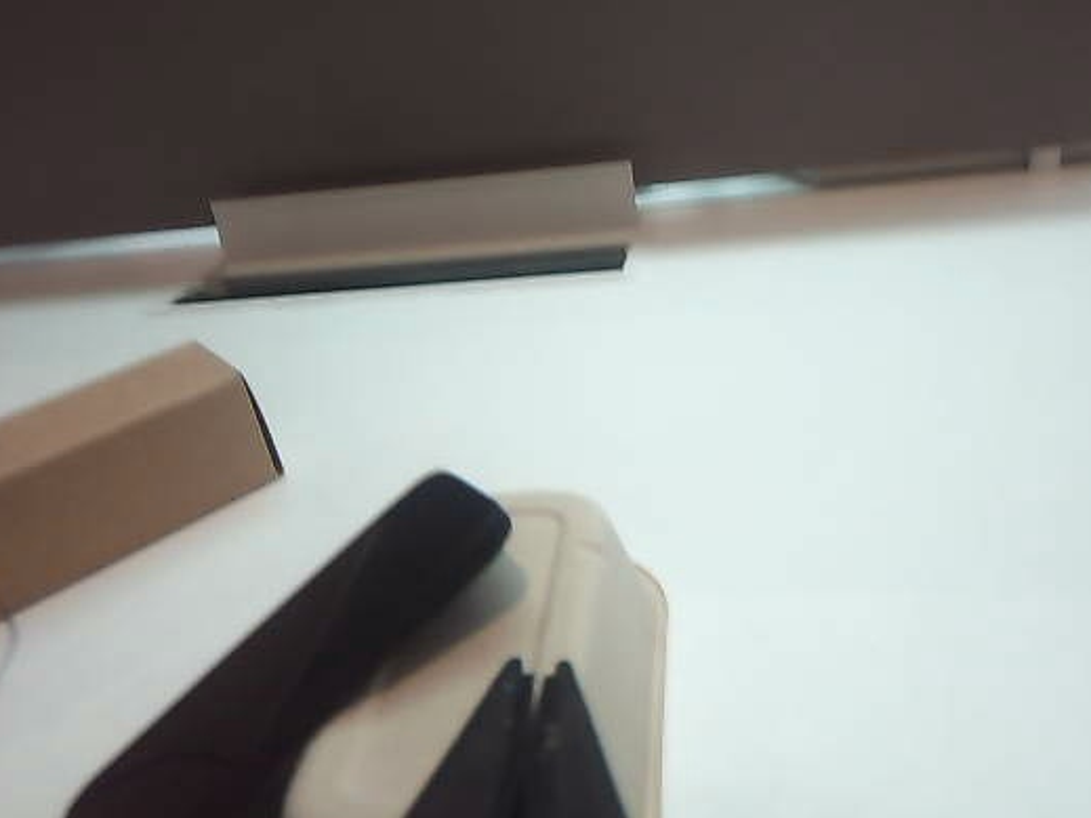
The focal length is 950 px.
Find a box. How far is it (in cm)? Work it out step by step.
Position in the image: (97, 469)
Edges: (76, 390), (138, 544)
Apparent size = √((138 − 76)² + (544 − 390)²) = 166 px
Actual size ≈ 8.3 cm
Depth = focal length × actual size / apparent size = 950 × 8.3 / 166 = 47.5 cm
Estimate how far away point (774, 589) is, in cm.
37.5
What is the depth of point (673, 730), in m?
0.320
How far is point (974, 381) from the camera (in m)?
0.492
